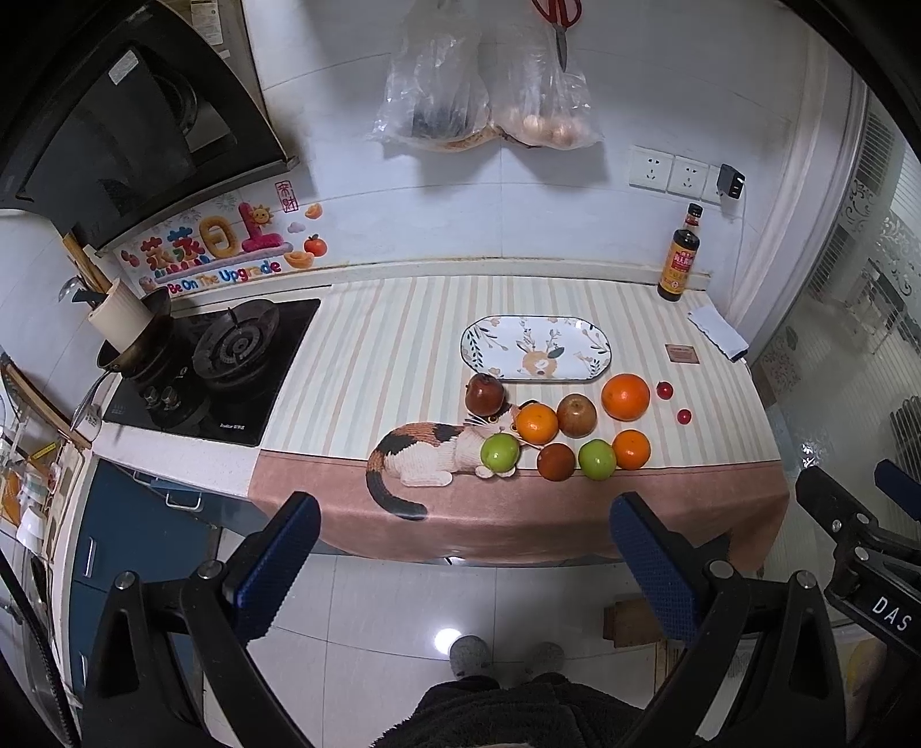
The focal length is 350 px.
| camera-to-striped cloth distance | 696 millimetres |
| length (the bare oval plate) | 284 millimetres |
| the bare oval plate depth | 629 millimetres |
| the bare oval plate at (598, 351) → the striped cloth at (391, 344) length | 404 millimetres |
